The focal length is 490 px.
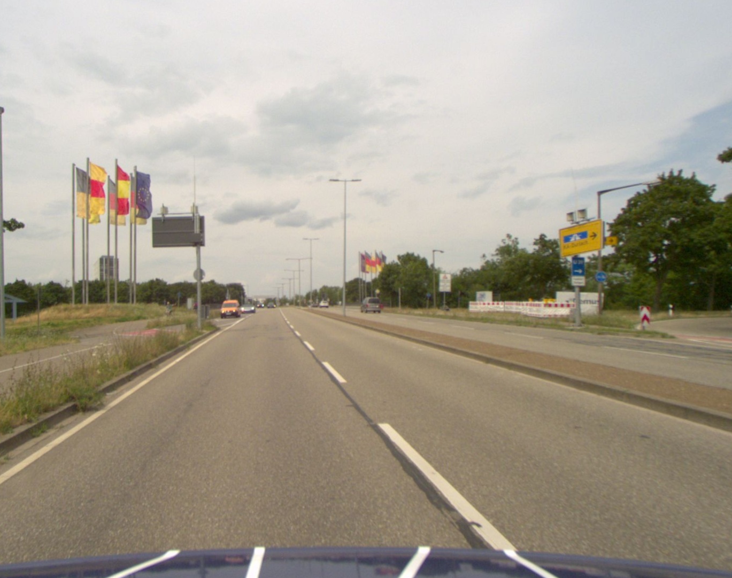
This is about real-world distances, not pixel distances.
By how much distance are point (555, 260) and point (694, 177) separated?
52.4ft

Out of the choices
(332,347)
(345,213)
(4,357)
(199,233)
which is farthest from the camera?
(345,213)

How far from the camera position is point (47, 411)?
230 inches

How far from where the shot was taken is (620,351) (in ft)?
51.8

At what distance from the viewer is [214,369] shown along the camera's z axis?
446 inches

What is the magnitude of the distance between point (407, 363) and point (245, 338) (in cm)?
983

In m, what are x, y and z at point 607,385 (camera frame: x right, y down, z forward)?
(3.55, 1.52, 8.55)

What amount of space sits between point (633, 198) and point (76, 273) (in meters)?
65.1

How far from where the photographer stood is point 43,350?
43.5 feet

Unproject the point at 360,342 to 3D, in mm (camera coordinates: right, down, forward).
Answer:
(-455, 1944, 17755)

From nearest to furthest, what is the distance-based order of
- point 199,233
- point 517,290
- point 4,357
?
point 4,357, point 199,233, point 517,290

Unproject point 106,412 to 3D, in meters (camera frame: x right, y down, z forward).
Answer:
(-4.05, 1.92, 6.81)

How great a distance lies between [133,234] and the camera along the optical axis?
63.1 metres

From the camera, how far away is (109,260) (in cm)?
6300

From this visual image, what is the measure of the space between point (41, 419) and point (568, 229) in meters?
24.6

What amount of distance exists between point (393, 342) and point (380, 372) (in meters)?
6.72

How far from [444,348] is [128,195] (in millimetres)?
55247

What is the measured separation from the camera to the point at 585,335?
889 inches

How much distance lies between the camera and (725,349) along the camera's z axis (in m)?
17.9

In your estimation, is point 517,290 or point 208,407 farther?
point 517,290

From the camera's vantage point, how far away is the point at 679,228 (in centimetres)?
5357

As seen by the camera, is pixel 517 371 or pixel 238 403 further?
pixel 517 371
